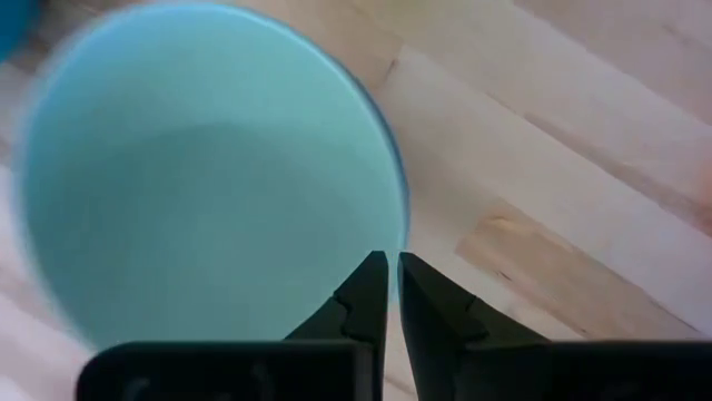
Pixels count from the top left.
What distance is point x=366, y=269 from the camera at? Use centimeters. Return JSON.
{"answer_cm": 9}
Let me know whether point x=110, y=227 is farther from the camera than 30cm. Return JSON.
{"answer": false}
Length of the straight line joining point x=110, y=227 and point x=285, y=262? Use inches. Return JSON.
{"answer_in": 3}
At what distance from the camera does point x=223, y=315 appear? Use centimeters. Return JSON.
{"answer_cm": 14}
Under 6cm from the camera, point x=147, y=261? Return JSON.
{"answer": false}
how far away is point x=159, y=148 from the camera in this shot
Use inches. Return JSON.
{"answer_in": 5}
